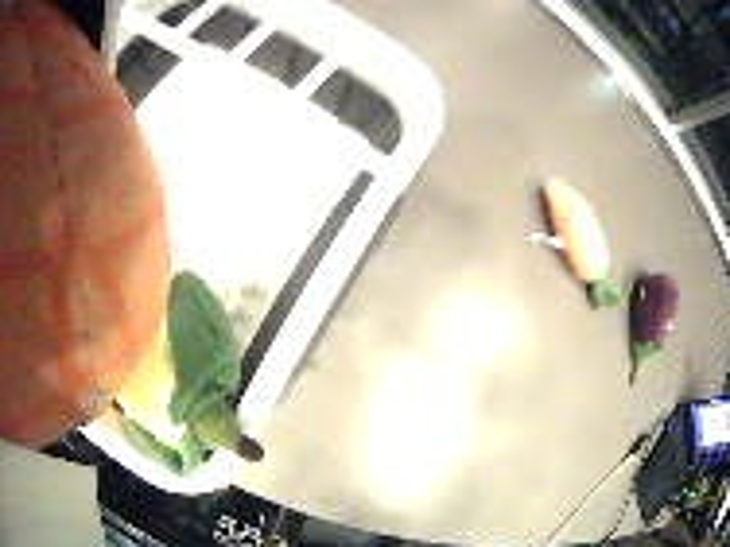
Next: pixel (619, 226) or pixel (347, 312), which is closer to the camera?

Pixel (347, 312).

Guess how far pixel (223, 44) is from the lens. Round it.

24 cm.

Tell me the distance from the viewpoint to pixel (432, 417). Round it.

32 cm.

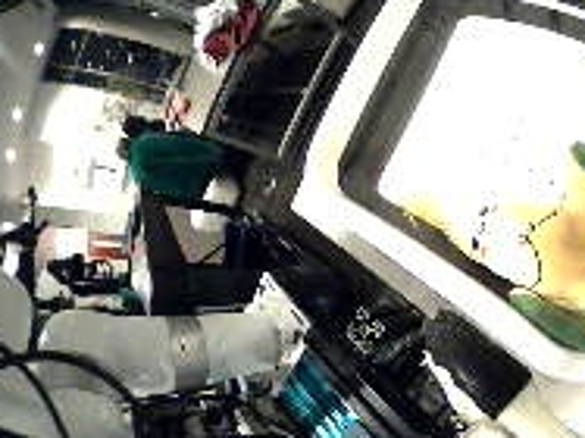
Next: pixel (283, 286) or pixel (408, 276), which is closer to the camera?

Pixel (408, 276).

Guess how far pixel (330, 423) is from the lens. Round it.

23 cm.

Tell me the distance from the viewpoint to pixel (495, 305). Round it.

11 cm.

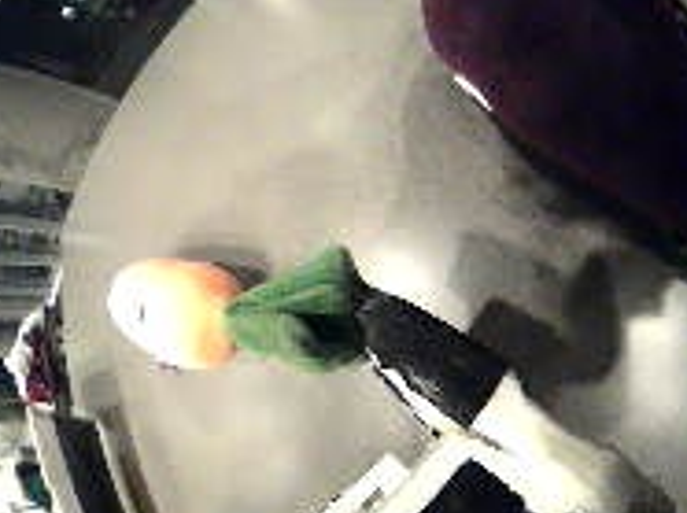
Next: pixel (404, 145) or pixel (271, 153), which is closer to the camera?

Pixel (404, 145).

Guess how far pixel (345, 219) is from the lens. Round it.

14 cm.

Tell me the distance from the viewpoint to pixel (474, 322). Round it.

10 cm.

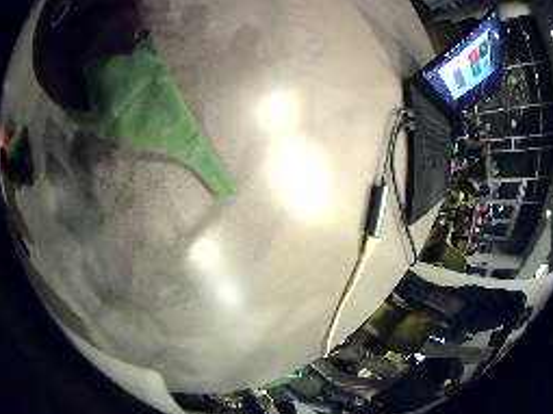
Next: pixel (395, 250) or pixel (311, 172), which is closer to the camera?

Pixel (311, 172).

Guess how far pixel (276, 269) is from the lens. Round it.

15 cm.

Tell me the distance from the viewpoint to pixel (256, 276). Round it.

14 cm.

